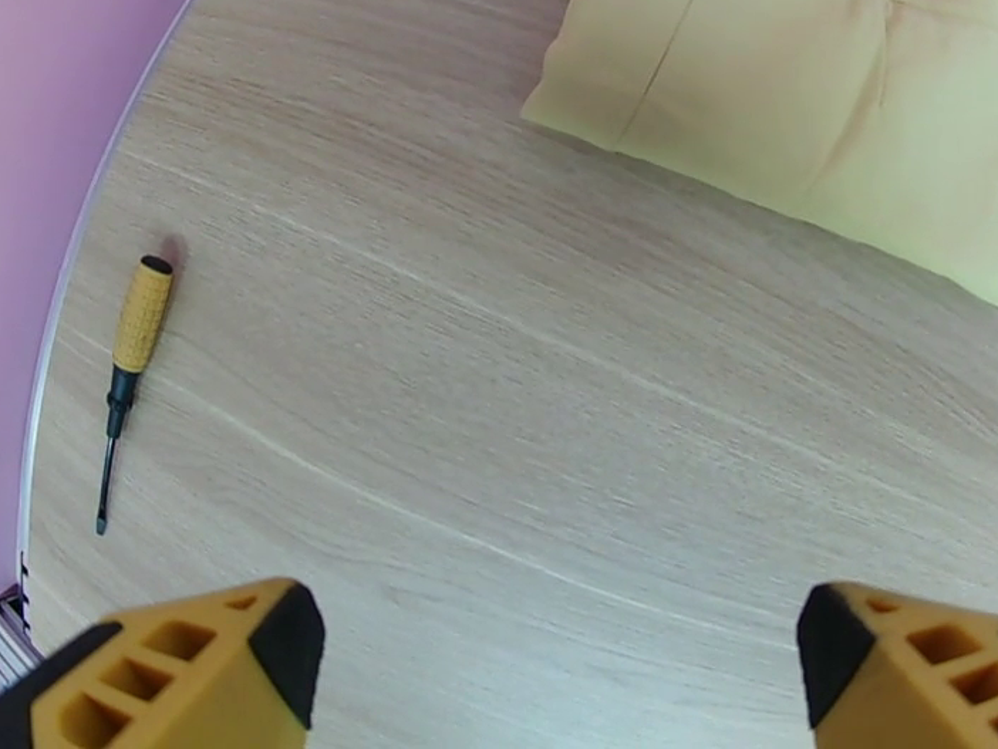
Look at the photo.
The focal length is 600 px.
Sideways, where's the yellow handle near column 142, row 314 compared to the fingertips?

left: 19.4cm

Distance from the jaw tips to the yellow handle near column 142, row 314 along the approach axis?

about 14.8cm

